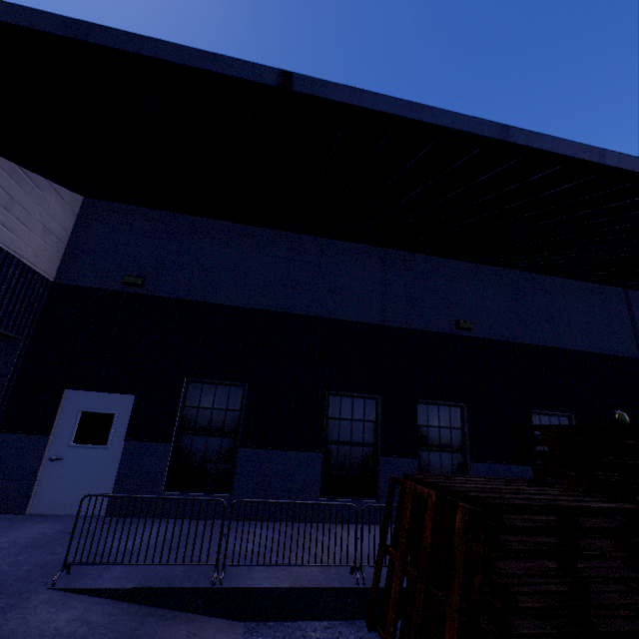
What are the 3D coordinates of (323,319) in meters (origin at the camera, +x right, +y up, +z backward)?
(0.12, 0.01, -8.88)

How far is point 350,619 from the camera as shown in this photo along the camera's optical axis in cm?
443

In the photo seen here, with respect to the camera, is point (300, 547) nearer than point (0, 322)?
Yes

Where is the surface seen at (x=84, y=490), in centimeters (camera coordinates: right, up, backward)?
(-501, -365, -681)

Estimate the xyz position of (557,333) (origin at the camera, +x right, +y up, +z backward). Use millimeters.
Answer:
(7599, -462, -10195)

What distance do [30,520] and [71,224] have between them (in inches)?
265

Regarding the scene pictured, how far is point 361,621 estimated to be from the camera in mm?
4418

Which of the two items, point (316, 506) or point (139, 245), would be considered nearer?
point (316, 506)

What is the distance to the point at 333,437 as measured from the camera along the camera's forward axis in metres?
8.13

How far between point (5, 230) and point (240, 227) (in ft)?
16.3

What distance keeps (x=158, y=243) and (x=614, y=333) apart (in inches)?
572

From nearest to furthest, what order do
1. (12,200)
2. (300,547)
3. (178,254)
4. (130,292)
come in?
(300,547), (12,200), (130,292), (178,254)

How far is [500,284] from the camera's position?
34.0 feet

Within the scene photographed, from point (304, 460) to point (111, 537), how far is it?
3918 mm

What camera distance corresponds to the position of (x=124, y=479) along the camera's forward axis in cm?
693

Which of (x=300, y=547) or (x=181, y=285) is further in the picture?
(x=181, y=285)

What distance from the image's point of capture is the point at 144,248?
8523 millimetres

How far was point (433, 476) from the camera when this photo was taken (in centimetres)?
471

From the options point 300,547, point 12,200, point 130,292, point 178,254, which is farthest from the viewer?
point 178,254

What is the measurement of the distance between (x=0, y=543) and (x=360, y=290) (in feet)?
28.8

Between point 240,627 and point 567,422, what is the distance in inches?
394

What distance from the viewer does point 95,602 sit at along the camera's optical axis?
3.90 metres

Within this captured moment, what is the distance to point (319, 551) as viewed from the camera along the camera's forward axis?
5723 mm
